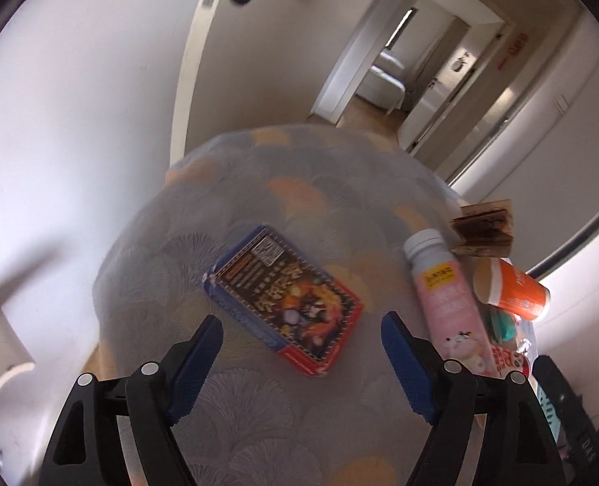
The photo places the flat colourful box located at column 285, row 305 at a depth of 0.148 m.
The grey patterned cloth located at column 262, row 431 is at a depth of 0.116 m.
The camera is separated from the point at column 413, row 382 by 0.071 m.
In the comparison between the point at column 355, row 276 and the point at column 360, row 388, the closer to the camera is the point at column 360, row 388.
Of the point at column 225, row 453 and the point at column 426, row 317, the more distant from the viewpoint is the point at column 426, row 317.
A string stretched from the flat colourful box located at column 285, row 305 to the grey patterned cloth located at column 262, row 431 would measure 0.081 m.
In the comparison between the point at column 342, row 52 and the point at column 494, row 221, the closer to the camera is the point at column 494, row 221.
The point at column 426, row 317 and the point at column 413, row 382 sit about 0.151 m from each other.
